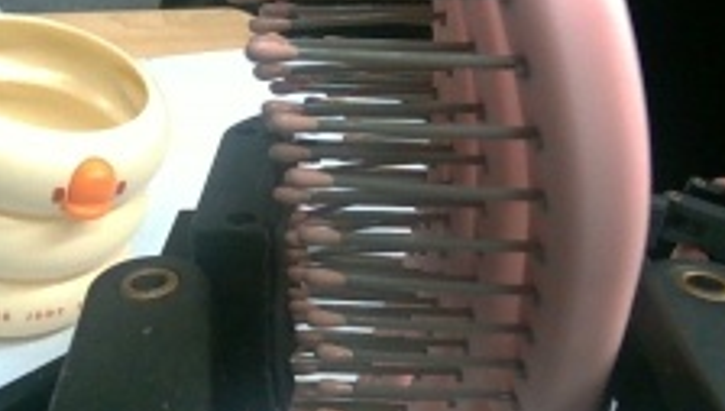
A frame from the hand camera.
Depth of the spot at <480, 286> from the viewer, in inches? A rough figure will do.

about 3 inches

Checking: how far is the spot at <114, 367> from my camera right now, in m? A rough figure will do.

about 0.06 meters

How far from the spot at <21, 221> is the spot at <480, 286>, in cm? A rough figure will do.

about 21 centimeters

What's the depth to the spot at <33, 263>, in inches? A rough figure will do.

about 10 inches

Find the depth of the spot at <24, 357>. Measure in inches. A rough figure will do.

about 11 inches

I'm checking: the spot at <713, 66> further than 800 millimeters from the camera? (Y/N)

Y

